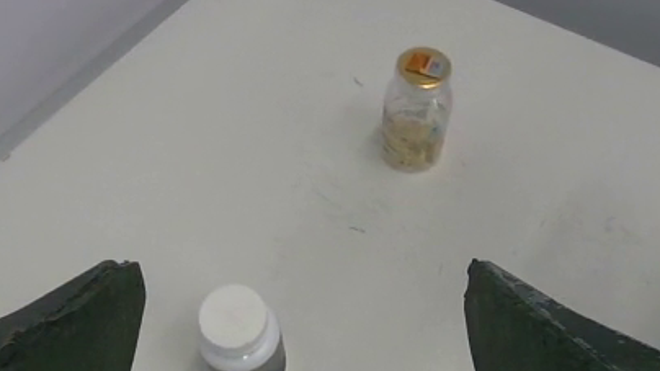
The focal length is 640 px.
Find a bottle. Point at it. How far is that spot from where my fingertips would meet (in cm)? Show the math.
Where the fingertips would meet: pixel (300, 277), depth ~ 14.9 cm
Bottle: pixel (417, 110), depth ~ 45.6 cm
Forward = object depth - fingertip depth = 45.6 - 14.9 = 30.7 cm
Right of the fingertips ~ 8.4 cm
Down from the fingertips ~ -8.1 cm
Straight-line distance = sqrt(forward**2 + right**2 + down**2) = sqrt(30.7**2 + 8.4**2 + (-8.1)**2) = 32.8 cm
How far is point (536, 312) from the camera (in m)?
0.107
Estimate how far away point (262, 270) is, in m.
0.473
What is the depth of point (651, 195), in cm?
49.3
